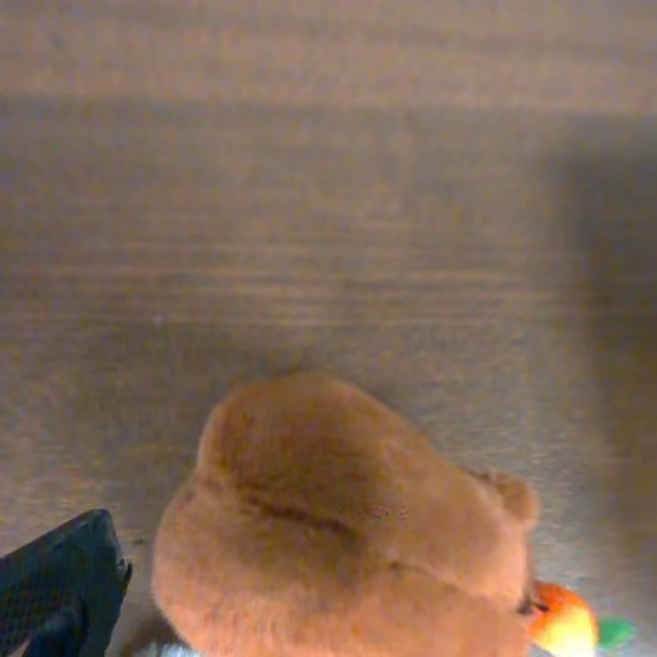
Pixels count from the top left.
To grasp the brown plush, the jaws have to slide left.
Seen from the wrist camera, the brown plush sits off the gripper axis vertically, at 3 cm down.
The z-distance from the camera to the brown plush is 13 cm.
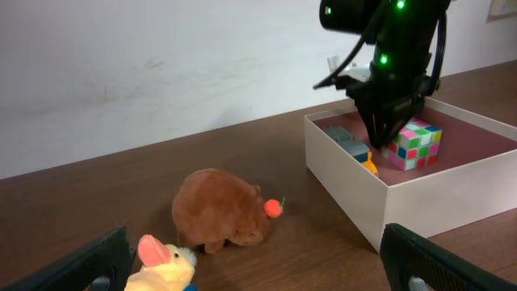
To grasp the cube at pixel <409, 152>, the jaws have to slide right.
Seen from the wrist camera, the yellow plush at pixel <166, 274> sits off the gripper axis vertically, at 14 cm down.
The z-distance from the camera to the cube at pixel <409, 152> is 39 cm.
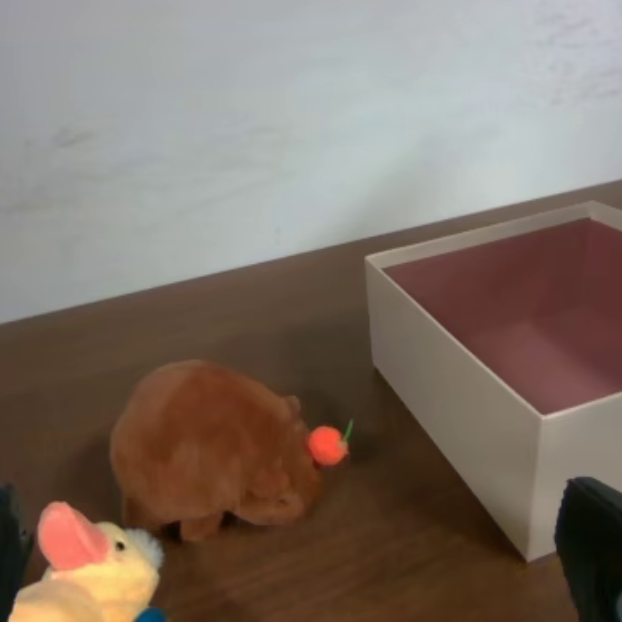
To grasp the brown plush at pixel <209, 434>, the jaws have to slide left.
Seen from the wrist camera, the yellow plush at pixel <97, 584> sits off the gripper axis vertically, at 14 cm down.
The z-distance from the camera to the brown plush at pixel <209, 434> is 28 cm.
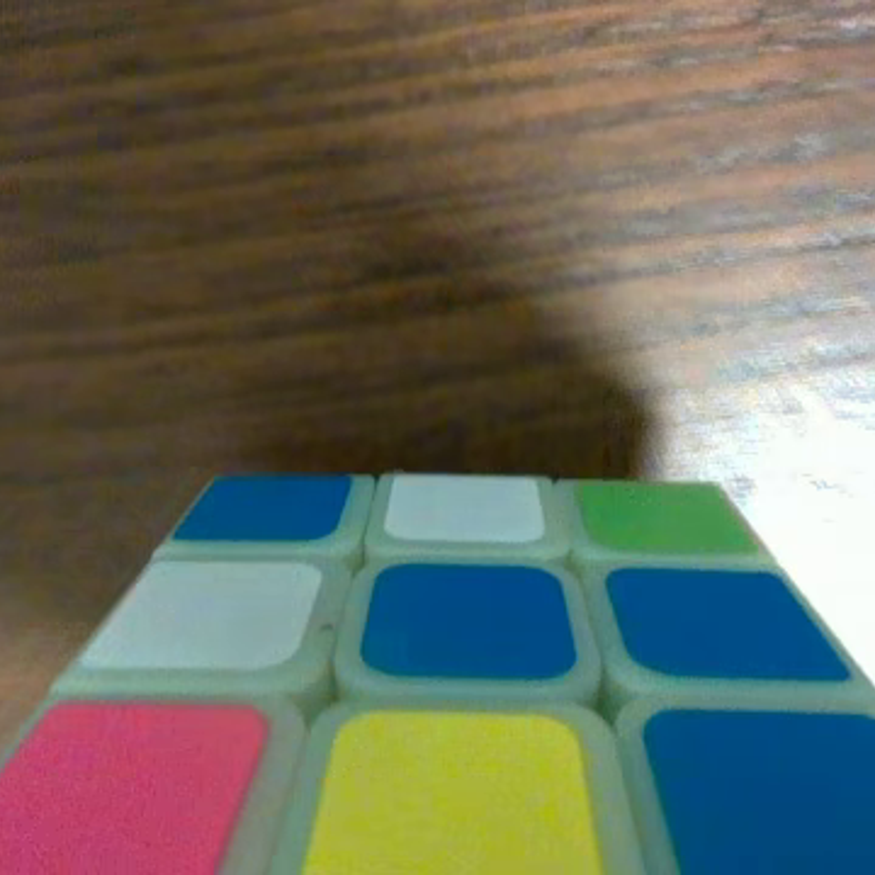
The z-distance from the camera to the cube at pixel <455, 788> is 5 cm.
